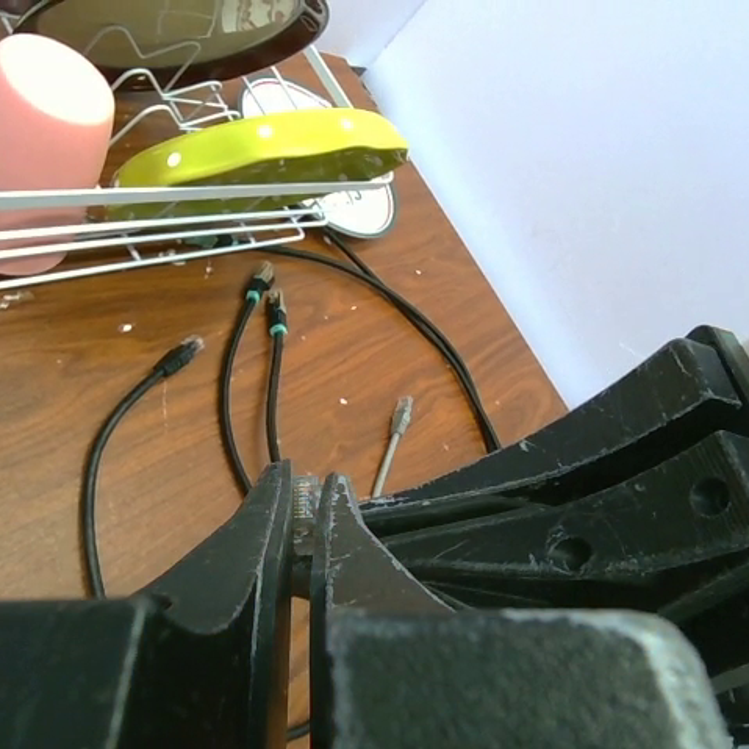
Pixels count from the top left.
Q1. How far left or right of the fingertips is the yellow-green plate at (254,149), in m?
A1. 0.033 meters to the left.

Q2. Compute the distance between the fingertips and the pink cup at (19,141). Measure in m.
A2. 0.229 meters.

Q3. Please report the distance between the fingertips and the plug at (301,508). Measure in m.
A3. 0.023 meters.

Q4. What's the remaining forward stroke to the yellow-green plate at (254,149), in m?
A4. 0.202 meters.

